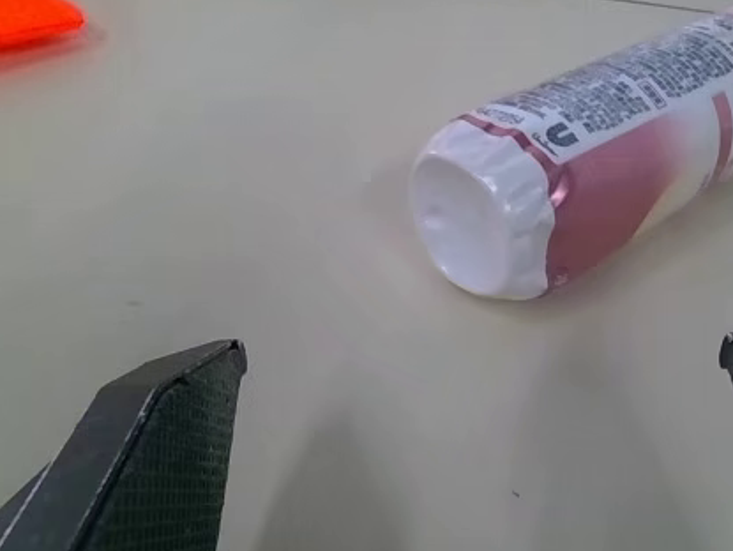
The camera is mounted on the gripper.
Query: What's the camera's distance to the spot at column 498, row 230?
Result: Close to 13.5 centimetres.
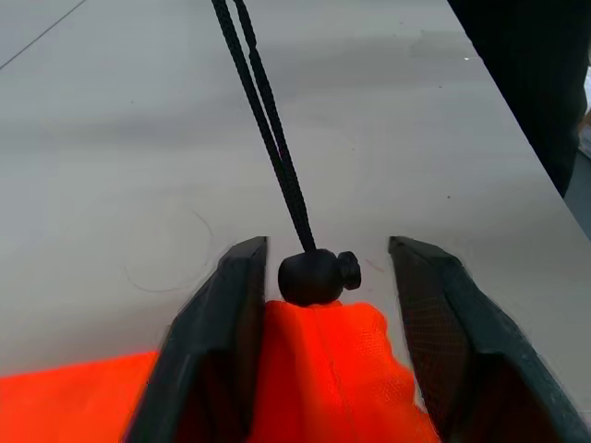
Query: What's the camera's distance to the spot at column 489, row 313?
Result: Close to 6.5 centimetres.
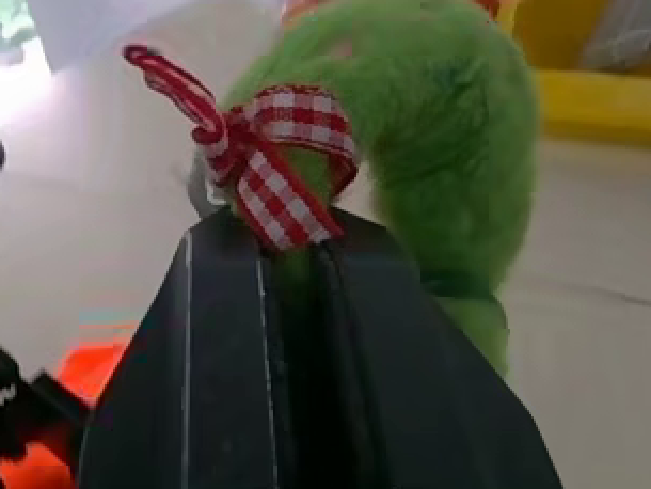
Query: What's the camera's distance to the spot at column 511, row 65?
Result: Close to 10.8 centimetres.
